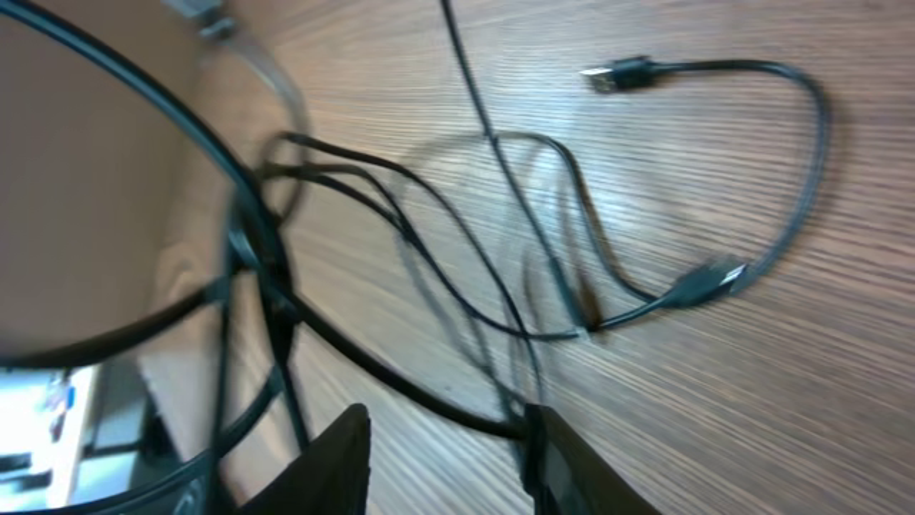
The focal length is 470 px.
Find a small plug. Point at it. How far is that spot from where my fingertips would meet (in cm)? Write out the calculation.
Where the fingertips would meet: at (452, 426), depth ≈ 9.5 cm
Small plug: at (706, 283), depth ≈ 18.2 cm
Ahead = object depth − fingertip depth = 18.2 − 9.5 = 8.7 cm
Right of the fingertips ≈ 10.0 cm
Down from the fingertips ≈ -2.4 cm
Straight-line distance = √(ahead² + right² + down²) = √(8.7² + 10.0² + (-2.4)²) = 13.5 cm
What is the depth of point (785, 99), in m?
0.171
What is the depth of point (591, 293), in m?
0.216
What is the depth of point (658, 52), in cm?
20.8
